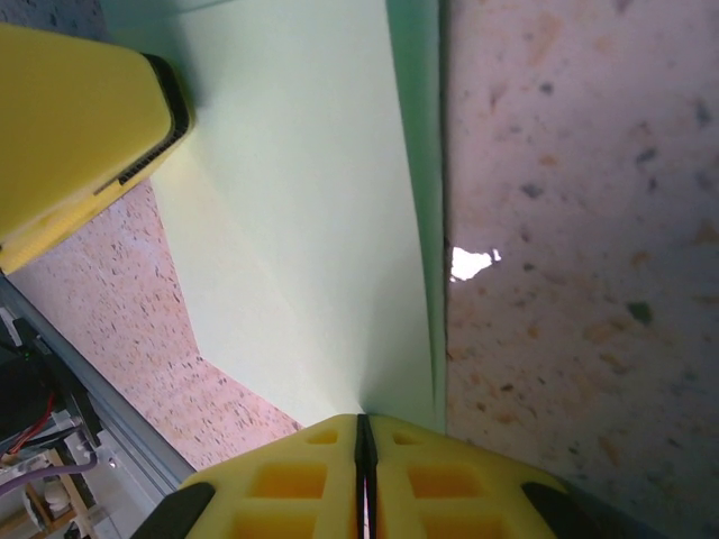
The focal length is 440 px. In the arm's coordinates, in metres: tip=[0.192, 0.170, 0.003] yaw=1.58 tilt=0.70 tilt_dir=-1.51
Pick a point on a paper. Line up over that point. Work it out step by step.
Paper: pixel (285, 201)
Going straight down, the gripper lands at: (370, 434)
Offset right in the picture: about -0.021 m
Offset up in the picture: about 0.048 m
Picture right, in the arm's axes = (cos(yaw), sin(yaw)) = (cos(1.58), sin(1.58)) = (-0.009, 1.000)
Picture up, in the arm's axes = (-sin(yaw), cos(yaw)) = (-1.000, -0.009)
Move = offset right * picture right + offset up * picture up = -0.021 * (-0.009, 1.000) + 0.048 * (-1.000, -0.009) = (-0.048, -0.021) m
Goal = tip + move = (0.192, 0.170) + (-0.048, -0.021) = (0.144, 0.149) m
Distance to move = sqrt((-0.048)^2 + (-0.021)^2) = 0.052 m
Lined up to begin with (within 0.02 m)? 0.052 >= 0.02, so no
